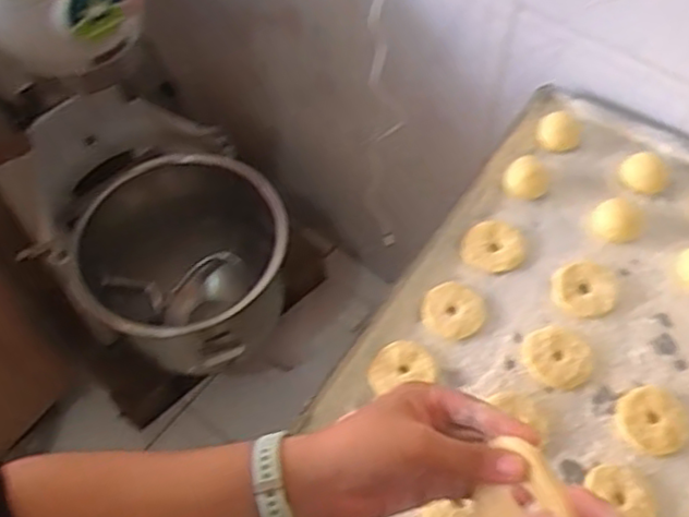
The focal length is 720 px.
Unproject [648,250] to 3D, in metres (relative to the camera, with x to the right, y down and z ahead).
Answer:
(0.311, -0.008, 0.739)

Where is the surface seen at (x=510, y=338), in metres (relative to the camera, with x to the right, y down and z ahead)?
(0.159, 0.077, 0.690)

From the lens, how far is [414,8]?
3.080 ft

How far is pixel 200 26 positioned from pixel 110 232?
0.44 metres

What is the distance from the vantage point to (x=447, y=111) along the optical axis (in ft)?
3.37

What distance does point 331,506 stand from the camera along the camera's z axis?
40.8cm

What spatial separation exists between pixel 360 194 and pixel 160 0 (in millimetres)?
474

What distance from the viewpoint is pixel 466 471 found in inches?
15.75

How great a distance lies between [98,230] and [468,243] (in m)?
0.90

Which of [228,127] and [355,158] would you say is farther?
[228,127]

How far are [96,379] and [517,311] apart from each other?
943 millimetres

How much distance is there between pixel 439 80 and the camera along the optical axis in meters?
1.00

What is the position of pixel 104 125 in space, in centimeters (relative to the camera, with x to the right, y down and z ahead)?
(-44.2, -24.4, 132.5)

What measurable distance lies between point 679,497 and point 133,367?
1027mm

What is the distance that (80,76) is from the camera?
92.5 cm

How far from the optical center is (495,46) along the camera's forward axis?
894 mm

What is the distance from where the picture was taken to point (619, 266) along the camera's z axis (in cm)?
73.1

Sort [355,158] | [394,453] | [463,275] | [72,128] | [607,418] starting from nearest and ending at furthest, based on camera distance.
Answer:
1. [394,453]
2. [607,418]
3. [463,275]
4. [355,158]
5. [72,128]

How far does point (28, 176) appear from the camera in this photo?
150.4 centimetres

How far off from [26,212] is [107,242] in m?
0.27

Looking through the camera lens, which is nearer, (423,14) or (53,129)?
(423,14)

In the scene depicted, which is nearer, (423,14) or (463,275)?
(463,275)

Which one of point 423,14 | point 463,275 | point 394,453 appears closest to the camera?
point 394,453
